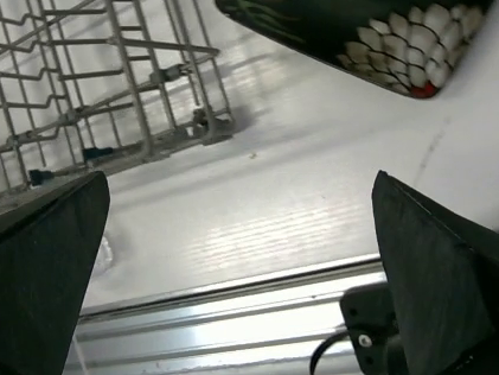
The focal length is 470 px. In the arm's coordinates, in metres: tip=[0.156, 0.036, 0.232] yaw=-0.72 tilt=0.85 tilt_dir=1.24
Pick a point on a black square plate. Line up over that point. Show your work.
Black square plate: at (388, 0)
Where the gripper would land: (369, 122)
Gap right in the image ≈ 0.016 m
Gap up in the image ≈ 0.087 m
Image right, in the arm's axes = (cos(yaw), sin(yaw)) = (cos(-0.72), sin(-0.72)) = (0.752, -0.659)
Image up, in the arm's axes = (-sin(yaw), cos(yaw)) = (0.659, 0.752)
Move = gap right × image right + gap up × image up = 0.016 × (0.752, -0.659) + 0.087 × (0.659, 0.752) = (0.069, 0.055) m
Goal = tip + move = (0.156, 0.036) + (0.069, 0.055) = (0.225, 0.091) m
Distance to move = √(0.069² + 0.055²) = 0.088 m
Lined up before moving (within 0.02 m)? 0.088 ≥ 0.02, so no
